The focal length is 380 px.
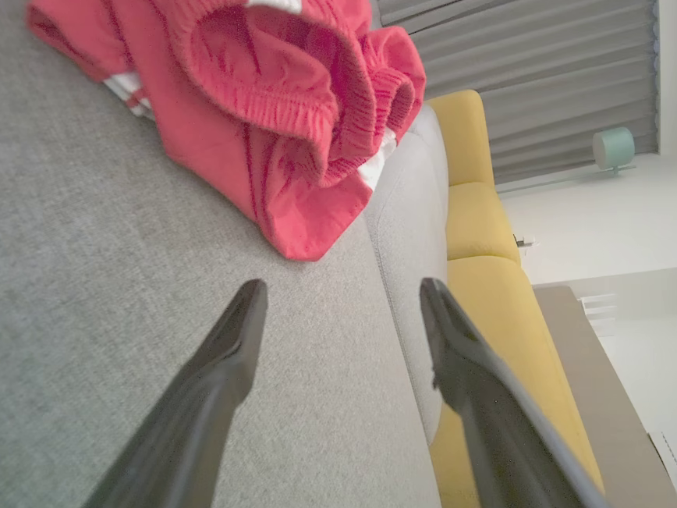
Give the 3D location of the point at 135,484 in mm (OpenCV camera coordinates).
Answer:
(-29, 33, 53)

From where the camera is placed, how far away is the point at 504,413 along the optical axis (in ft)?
0.214

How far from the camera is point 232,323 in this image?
0.088 metres

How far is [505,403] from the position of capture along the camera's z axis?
6.7cm

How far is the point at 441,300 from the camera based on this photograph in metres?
0.096

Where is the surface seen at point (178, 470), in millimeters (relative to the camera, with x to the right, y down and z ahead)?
(-24, 33, 57)

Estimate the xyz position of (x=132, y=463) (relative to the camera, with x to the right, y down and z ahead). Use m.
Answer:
(-0.031, 0.032, 0.056)

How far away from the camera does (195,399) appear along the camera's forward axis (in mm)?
68

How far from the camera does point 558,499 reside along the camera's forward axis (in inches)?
2.02

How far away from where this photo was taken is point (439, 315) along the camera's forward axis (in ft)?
0.297

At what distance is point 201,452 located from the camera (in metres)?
0.062

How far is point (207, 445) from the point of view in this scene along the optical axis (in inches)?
2.57
